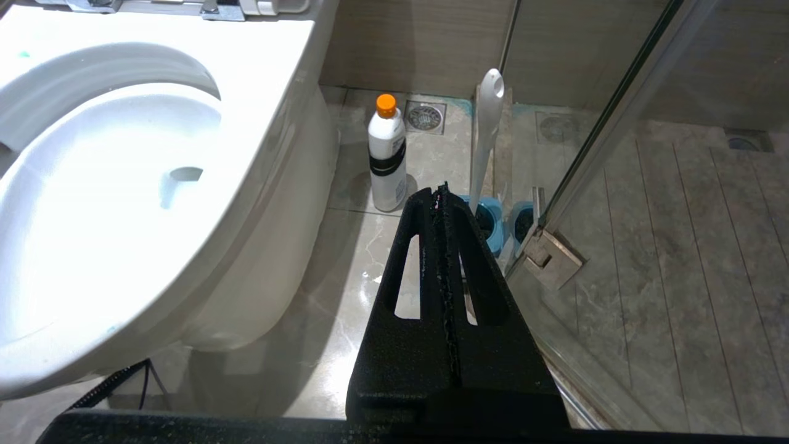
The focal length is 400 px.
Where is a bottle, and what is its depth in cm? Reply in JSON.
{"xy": [387, 127], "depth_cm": 64.4}
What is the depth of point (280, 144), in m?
0.449
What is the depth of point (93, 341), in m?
0.305
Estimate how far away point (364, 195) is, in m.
0.854
